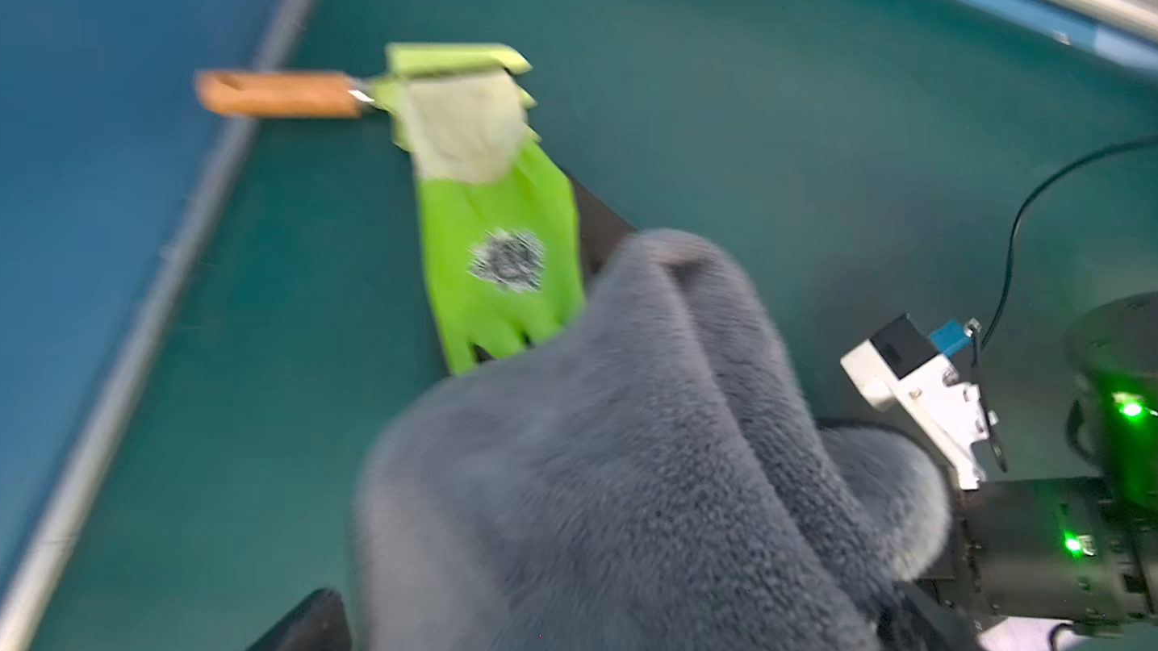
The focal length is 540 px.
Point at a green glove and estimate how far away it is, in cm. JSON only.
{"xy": [501, 247], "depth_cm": 32.8}
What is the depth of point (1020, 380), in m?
0.39
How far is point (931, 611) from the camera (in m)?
0.08
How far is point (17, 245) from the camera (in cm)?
26.3
